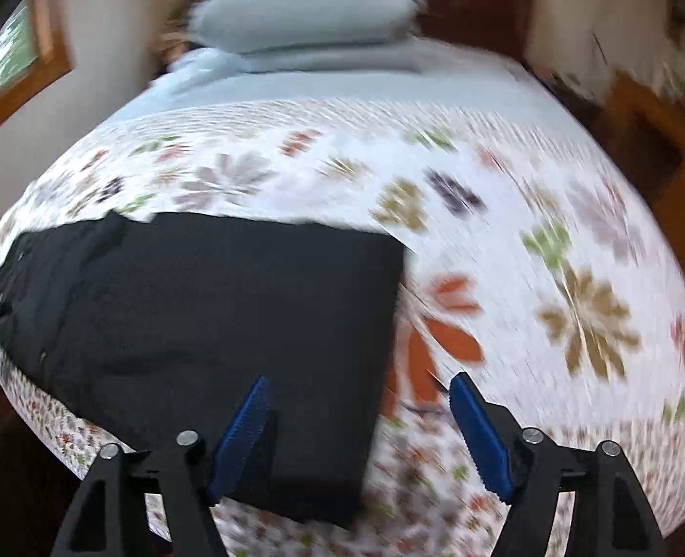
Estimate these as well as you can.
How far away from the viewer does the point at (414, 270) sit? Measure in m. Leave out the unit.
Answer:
0.273
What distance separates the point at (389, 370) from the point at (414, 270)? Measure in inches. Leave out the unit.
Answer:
4.0
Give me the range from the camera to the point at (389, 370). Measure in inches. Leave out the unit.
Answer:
8.5
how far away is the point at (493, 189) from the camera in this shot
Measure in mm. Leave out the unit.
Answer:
348
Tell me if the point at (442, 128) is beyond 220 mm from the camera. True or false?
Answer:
true
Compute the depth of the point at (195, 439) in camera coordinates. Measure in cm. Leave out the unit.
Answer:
6.9
